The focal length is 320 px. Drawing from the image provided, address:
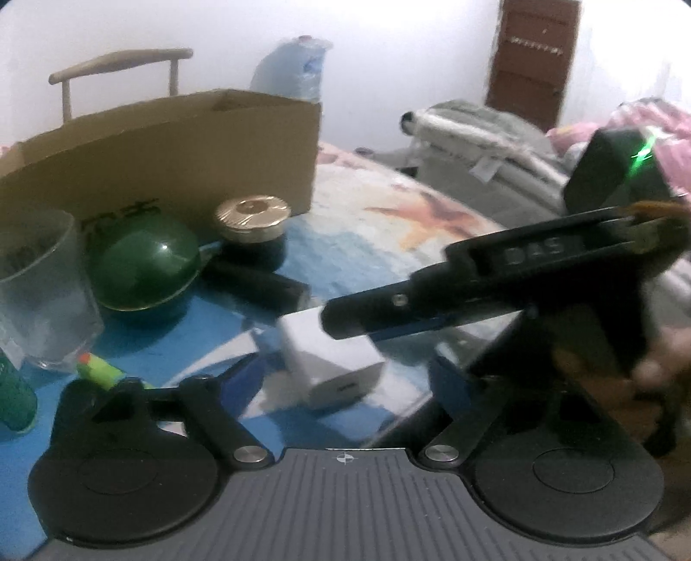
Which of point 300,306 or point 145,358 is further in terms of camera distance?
point 300,306

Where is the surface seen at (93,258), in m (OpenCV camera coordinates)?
(-0.189, -0.024, 0.183)

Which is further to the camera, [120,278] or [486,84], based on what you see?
[486,84]

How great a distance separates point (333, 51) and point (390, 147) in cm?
97.9

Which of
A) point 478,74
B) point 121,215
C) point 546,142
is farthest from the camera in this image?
point 478,74

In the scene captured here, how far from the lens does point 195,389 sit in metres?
0.089

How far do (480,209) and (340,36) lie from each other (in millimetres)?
1629

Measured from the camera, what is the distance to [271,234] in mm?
265

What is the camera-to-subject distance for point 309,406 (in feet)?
0.617

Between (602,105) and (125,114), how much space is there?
3.579 metres

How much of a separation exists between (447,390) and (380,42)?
2.378 metres

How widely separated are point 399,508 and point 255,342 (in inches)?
7.69

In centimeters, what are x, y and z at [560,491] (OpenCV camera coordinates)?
(4.1, 3.9, 4.5)

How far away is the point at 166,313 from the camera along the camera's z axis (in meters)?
0.207

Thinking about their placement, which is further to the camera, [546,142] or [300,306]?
[546,142]

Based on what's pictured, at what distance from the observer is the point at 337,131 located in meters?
2.039

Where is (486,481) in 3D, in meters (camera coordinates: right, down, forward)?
(0.027, 0.038, 0.053)

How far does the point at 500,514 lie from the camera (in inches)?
1.72

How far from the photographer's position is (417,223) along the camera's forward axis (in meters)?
0.401

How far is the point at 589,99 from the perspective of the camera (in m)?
2.104

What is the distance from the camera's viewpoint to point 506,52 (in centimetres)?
235.3

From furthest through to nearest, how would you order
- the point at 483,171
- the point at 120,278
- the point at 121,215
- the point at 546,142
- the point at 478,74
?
the point at 478,74
the point at 546,142
the point at 483,171
the point at 121,215
the point at 120,278
